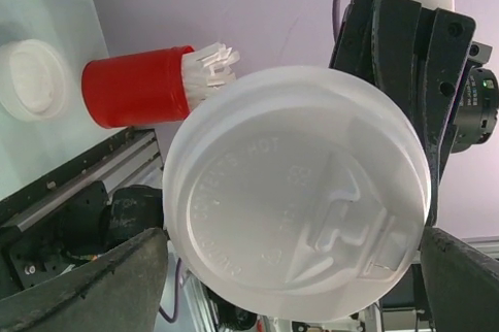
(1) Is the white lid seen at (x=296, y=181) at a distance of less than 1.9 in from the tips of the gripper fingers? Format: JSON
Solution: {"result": true}
